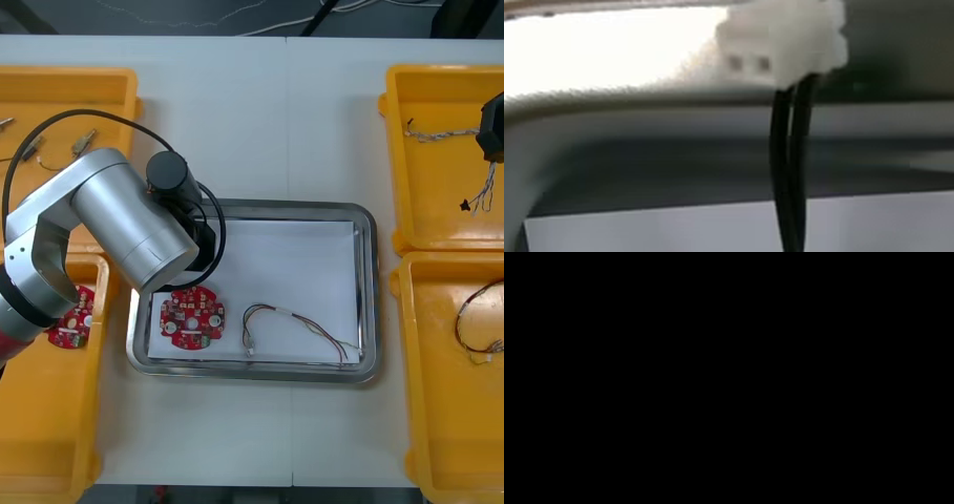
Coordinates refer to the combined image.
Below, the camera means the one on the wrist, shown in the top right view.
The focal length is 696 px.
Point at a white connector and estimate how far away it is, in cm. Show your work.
Location: (787, 37)
Edges: (719, 63), (844, 15)
Apparent size = sqrt((844 - 719)^2 + (63 - 15)^2) = 134 px
True size: about 1.4 cm
Depth = focal length * true size / apparent size = 696 * 1.4 / 134 = 7.3 cm
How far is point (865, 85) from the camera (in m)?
0.071
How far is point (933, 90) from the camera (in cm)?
7.1
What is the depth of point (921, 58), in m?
0.071
